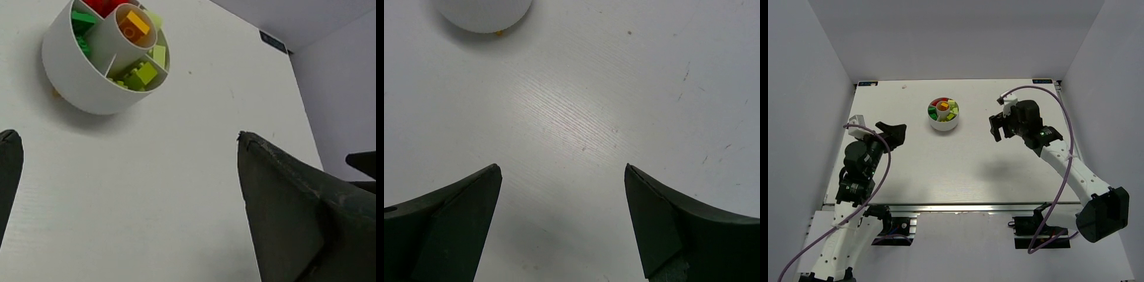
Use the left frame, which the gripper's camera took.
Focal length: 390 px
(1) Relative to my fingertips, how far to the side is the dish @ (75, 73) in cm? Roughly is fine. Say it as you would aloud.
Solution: Seven centimetres to the left.
